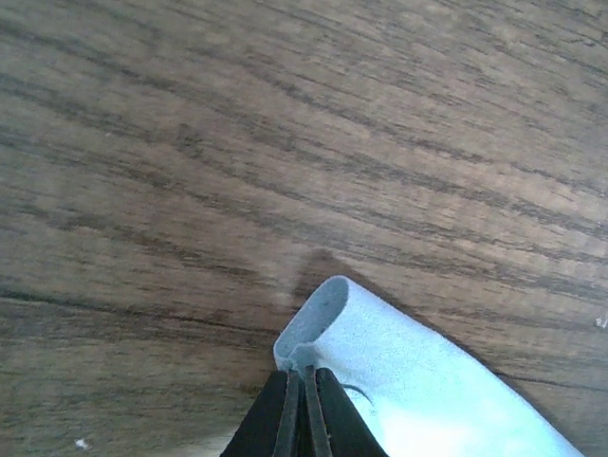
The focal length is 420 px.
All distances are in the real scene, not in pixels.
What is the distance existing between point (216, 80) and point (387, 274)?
5.7 centimetres

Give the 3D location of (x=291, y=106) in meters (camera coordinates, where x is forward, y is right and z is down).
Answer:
(0.085, -0.003, -0.025)

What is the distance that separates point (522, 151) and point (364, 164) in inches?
1.73

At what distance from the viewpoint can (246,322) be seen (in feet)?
0.295

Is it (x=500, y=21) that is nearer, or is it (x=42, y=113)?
(x=42, y=113)

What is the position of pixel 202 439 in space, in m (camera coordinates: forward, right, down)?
(0.091, -0.023, 0.048)

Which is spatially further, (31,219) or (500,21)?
(500,21)

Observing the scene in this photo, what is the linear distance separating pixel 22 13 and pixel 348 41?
5.9 centimetres

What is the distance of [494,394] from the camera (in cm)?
11.3

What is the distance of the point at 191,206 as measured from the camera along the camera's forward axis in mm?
83

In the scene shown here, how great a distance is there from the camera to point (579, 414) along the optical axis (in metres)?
0.129

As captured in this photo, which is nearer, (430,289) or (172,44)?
(172,44)

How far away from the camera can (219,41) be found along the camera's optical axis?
0.079 m

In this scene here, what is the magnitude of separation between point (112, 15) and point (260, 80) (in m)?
0.028

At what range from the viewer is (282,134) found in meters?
0.086

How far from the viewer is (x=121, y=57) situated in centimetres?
7.5

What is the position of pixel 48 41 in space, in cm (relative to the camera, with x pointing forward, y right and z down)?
(7.1, -4.4, -3.2)

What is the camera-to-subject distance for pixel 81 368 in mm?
81

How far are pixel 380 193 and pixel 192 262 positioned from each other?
0.044m

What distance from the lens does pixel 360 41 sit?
8.8 centimetres
